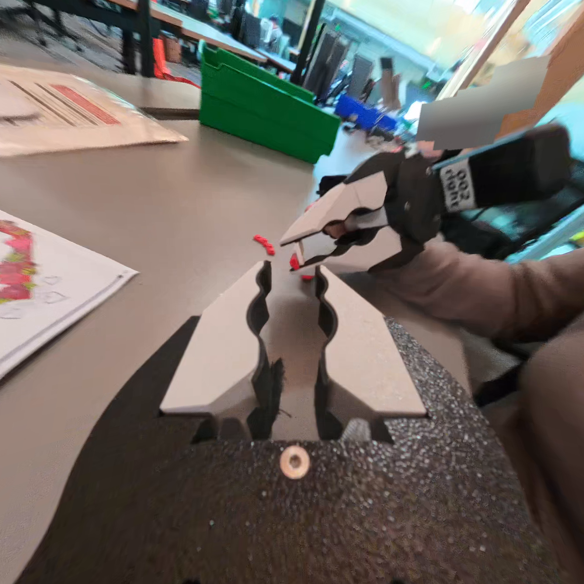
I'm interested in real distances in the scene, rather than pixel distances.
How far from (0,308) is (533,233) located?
4.892ft

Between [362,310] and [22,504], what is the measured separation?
161mm

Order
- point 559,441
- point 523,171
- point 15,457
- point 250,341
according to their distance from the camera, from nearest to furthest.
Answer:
point 250,341 < point 15,457 < point 523,171 < point 559,441

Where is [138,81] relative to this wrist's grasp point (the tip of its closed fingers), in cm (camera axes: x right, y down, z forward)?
(-31.3, -41.3, 34.7)

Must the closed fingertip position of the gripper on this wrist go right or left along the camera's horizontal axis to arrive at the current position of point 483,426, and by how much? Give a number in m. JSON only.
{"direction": "right", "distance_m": 0.046}

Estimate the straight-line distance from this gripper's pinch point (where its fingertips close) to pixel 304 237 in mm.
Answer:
30

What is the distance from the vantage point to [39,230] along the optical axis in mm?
190

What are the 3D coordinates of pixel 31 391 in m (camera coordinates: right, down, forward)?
(-0.134, 0.051, 0.126)

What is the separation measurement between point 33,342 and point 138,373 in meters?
0.117

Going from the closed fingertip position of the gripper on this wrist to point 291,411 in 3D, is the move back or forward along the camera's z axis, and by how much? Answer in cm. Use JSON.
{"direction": "forward", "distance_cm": 1.9}

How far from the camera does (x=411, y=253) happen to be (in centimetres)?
21.8

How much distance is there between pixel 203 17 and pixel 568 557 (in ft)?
20.481

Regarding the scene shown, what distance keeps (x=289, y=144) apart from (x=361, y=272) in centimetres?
37.0

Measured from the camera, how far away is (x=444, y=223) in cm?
135.3

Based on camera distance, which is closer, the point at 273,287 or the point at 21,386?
the point at 21,386

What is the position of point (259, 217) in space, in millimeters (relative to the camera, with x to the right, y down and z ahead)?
(-43, -99, 328)

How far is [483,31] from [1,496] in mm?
7121

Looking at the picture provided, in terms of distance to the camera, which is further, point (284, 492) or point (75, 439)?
point (75, 439)

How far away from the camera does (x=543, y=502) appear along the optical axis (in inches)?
8.25

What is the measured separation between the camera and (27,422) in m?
0.118

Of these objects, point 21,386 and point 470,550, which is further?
point 21,386

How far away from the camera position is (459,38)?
4.407 meters

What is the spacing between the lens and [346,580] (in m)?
0.037

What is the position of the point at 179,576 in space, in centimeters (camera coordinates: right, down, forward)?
(-1.7, 4.3, 3.7)

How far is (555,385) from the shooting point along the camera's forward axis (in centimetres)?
22.1

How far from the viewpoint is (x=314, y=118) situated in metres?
0.496

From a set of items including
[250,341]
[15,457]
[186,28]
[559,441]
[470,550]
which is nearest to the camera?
[470,550]
